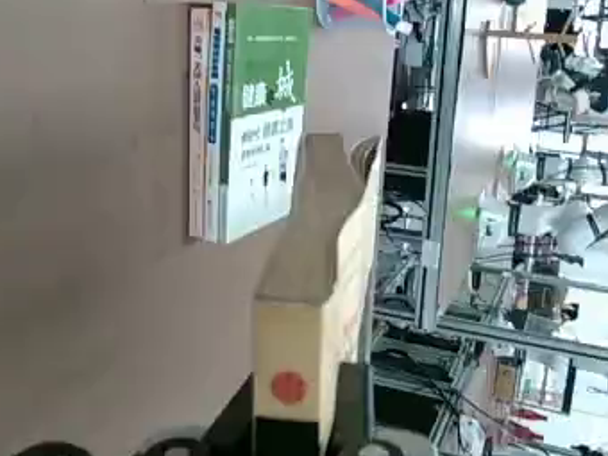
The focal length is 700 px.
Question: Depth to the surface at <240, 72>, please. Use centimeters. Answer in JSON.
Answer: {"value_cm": 67.1}

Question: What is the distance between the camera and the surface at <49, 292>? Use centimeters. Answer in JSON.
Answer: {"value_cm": 54.5}

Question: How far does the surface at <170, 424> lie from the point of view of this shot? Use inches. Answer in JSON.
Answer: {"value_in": 29.3}

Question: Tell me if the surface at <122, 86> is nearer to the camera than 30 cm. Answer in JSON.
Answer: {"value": false}

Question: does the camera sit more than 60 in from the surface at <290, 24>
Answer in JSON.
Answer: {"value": false}

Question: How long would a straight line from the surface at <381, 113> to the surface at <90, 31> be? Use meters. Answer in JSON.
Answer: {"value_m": 0.785}

